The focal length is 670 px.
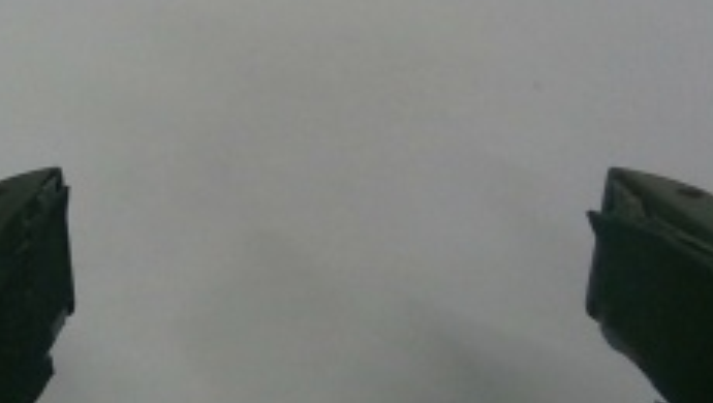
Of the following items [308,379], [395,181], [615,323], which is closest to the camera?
[615,323]

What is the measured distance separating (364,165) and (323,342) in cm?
3.9

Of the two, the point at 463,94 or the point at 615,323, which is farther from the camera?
the point at 463,94

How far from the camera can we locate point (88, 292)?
12.3cm

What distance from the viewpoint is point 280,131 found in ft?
0.478

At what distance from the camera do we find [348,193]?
0.458ft

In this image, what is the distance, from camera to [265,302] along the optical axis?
0.126 metres

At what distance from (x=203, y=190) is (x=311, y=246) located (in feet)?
0.084

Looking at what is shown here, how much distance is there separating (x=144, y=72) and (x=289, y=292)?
0.064 m

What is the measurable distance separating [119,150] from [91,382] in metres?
0.050

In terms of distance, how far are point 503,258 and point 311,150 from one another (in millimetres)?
45

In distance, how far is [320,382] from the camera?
120mm

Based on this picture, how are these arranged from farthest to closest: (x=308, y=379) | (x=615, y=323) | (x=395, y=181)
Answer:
(x=395, y=181), (x=308, y=379), (x=615, y=323)

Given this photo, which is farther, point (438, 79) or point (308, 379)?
point (438, 79)

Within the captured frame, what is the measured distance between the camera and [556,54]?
16.5 cm

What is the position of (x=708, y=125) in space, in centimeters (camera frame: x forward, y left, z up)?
(15.9, -7.7, 1.7)

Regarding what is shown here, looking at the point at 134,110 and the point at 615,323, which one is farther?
the point at 134,110

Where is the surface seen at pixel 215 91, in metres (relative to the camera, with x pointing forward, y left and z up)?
(0.150, 0.032, 0.025)

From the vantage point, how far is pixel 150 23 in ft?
0.522

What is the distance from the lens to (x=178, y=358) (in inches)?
4.68

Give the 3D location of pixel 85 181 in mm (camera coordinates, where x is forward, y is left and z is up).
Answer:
(136, 57, 4)

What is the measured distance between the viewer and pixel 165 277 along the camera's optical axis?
0.126 metres

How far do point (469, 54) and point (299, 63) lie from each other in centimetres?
4.0
